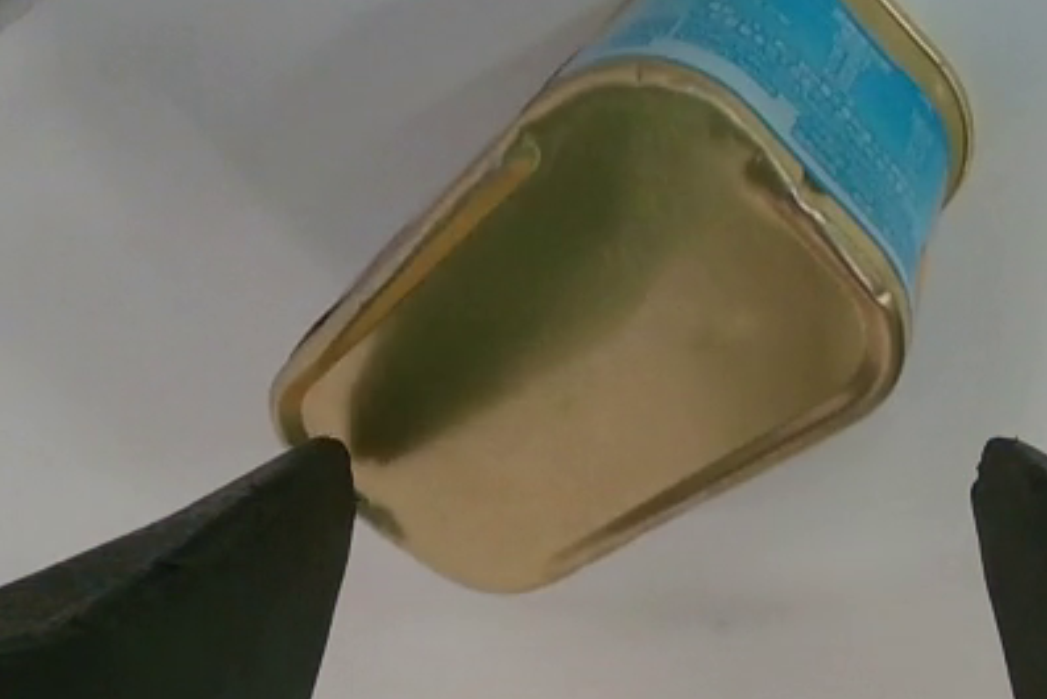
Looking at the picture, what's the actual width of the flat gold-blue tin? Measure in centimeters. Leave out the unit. 5.2
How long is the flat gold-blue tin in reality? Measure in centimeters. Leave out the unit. 10.8
